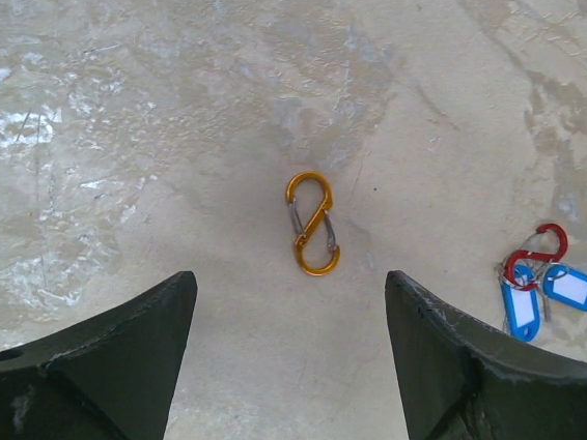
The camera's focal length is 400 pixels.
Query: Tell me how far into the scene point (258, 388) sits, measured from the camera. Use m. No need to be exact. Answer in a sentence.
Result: Point (258, 388) has a depth from the camera of 0.20 m.
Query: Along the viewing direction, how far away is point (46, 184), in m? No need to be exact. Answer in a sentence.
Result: The z-distance from the camera to point (46, 184) is 0.17 m.
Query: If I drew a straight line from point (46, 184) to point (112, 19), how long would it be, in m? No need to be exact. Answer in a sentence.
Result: From point (46, 184) to point (112, 19) it is 0.08 m.
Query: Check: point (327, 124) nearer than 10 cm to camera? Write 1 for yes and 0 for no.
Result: 0
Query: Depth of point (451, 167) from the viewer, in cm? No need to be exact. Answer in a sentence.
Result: Measured from the camera, point (451, 167) is 22 cm away.
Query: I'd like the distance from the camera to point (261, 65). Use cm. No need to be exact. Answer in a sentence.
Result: The distance from the camera to point (261, 65) is 19 cm.
